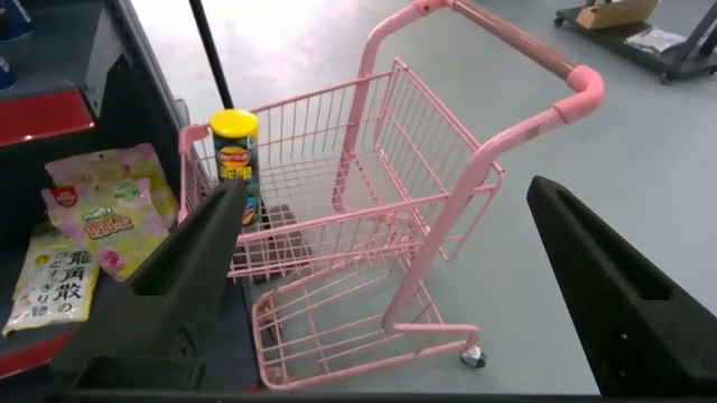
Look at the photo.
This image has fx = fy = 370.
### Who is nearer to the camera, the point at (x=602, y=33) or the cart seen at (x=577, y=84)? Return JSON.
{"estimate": "cart seen at (x=577, y=84)"}

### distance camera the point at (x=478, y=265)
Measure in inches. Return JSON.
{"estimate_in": 53.3}

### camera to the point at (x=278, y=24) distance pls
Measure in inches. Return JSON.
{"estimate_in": 106.7}

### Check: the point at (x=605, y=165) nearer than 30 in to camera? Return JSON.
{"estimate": false}

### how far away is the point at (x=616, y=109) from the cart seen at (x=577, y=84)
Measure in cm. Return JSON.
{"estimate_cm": 192.8}

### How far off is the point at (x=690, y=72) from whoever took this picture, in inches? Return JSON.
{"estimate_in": 86.4}

